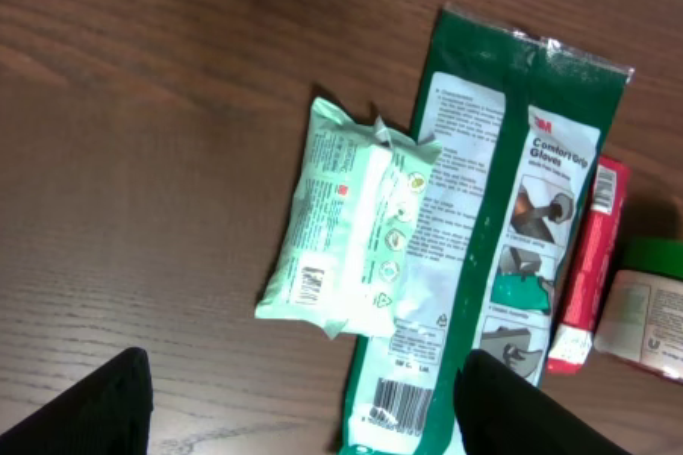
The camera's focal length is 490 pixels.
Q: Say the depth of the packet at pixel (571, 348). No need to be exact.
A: Roughly 0.34 m from the viewpoint.
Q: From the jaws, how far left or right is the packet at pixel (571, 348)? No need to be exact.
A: 0.19 m to the right or so.
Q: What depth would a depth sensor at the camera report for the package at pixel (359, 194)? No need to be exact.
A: The package at pixel (359, 194) sits about 0.28 m away.
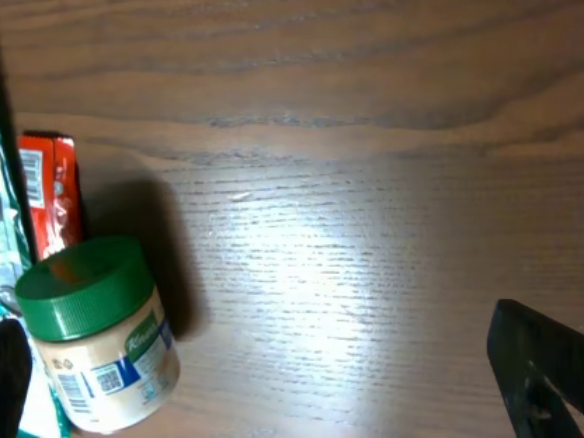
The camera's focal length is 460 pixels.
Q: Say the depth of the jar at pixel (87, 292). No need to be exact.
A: Roughly 0.21 m from the viewpoint.
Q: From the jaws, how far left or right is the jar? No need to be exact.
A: 0.07 m to the left or so.
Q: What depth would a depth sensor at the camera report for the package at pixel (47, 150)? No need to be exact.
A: The package at pixel (47, 150) sits about 0.25 m away.
